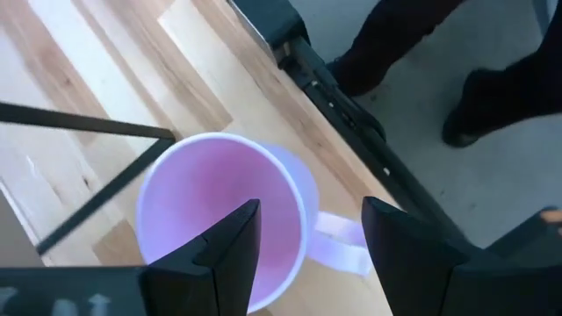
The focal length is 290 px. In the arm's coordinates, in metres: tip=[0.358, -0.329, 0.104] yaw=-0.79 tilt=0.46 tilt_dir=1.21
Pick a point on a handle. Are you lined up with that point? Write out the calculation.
Handle: at (338, 249)
Spot straight below the gripper: (326, 195)
Error right in the picture ≈ 0.010 m
Error up in the picture ≈ -0.021 m
Picture right, in the arm's axes = (cos(yaw), sin(yaw)) = (cos(-0.79), sin(-0.79)) = (0.704, -0.710)
Picture up, in the arm's axes = (-sin(yaw), cos(yaw)) = (0.710, 0.704)
Move = error right · picture right + error up · picture up = 0.010 · (0.704, -0.710) + (-0.021) · (0.710, 0.704) = (-0.008, -0.022) m
Target = tip + move = (0.358, -0.329) + (-0.008, -0.022) = (0.350, -0.351) m
Distance to move = √((-0.008)² + (-0.022)²) = 0.023 m
Lined up (within 0.02 m)? 0.023 ≥ 0.02, so no
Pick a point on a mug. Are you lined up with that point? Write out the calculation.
Mug: at (217, 170)
Spot straight below the gripper: (326, 195)
Error right in the picture ≈ -0.066 m
Error up in the picture ≈ 0.017 m
Picture right, in the arm's axes = (cos(yaw), sin(yaw)) = (cos(-0.79), sin(-0.79)) = (0.704, -0.710)
Picture up, in the arm's axes = (-sin(yaw), cos(yaw)) = (0.710, 0.704)
Move = error right · picture right + error up · picture up = -0.066 · (0.704, -0.710) + 0.017 · (0.710, 0.704) = (-0.034, 0.059) m
Target = tip + move = (0.358, -0.329) + (-0.034, 0.059) = (0.324, -0.270) m
Distance to move = √((-0.034)² + 0.059²) = 0.068 m
Lined up (within 0.02 m)? 0.068 ≥ 0.02, so no
